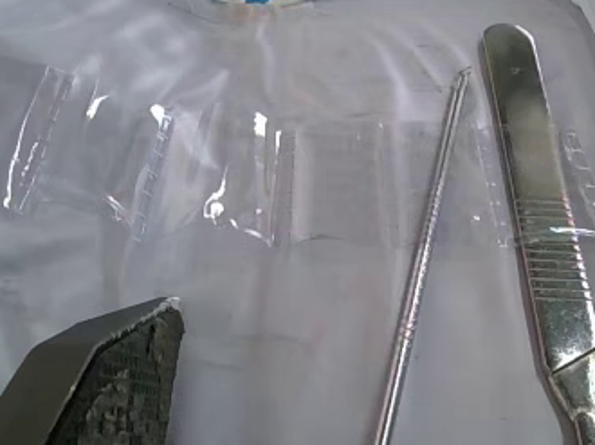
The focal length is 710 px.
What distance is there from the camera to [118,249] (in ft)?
0.376

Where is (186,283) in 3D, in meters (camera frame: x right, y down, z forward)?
(-0.017, 0.009, 0.110)

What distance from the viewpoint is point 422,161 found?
0.415 ft

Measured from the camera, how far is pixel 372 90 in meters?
0.143

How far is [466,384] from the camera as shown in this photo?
95mm

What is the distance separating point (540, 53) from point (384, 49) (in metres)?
0.033

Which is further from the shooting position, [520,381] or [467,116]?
[467,116]

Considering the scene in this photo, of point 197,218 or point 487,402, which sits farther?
point 197,218

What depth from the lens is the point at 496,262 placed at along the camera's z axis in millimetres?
109

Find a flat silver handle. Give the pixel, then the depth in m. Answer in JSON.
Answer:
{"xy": [554, 303], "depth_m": 0.101}

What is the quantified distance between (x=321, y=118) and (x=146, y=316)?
0.208 ft

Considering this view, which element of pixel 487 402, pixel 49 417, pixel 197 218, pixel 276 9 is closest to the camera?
pixel 49 417

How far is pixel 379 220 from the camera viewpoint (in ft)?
0.383

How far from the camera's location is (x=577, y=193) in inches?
4.63

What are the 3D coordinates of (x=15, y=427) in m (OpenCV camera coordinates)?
(-0.025, 0.018, 0.064)

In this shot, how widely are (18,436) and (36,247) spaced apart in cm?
5.6

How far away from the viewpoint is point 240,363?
0.328ft

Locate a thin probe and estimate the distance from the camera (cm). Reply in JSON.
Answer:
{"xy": [401, 375], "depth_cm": 9.6}

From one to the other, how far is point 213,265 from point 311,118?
0.040 meters
